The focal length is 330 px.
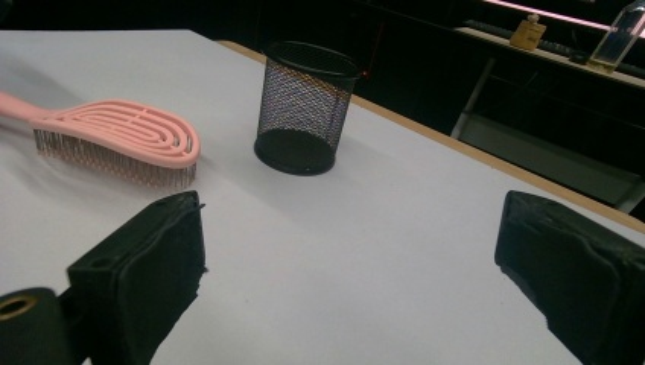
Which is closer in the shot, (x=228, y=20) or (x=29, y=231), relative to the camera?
(x=29, y=231)

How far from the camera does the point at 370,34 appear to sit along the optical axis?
6.296ft

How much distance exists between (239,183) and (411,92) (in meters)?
1.59

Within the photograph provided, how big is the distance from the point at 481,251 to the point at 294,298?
169mm

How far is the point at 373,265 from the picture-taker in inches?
9.32

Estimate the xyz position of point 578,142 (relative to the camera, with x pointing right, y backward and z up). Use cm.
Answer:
(118.4, -151.1, 18.5)

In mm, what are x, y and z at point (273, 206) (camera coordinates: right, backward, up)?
(-39, -265, -19)

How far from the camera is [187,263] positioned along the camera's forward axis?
0.08 meters

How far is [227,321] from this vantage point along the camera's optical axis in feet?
0.58

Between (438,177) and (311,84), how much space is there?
19.0cm

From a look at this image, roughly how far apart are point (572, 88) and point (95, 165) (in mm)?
1836

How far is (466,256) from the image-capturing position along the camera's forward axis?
0.875 ft

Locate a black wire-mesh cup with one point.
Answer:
(306,107)

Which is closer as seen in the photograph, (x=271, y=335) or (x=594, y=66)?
(x=271, y=335)

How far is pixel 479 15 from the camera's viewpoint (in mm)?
1439

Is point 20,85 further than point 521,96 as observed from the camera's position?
No

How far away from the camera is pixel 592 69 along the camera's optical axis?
104.2 cm

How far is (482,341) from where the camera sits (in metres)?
0.20
